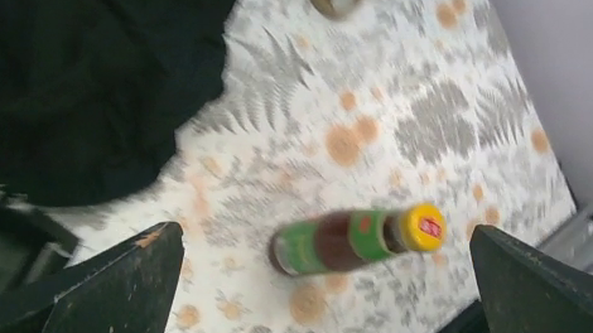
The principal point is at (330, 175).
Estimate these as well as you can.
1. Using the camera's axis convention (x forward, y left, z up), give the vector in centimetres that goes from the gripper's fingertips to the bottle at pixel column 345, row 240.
[22.1, -1.2, -3.1]
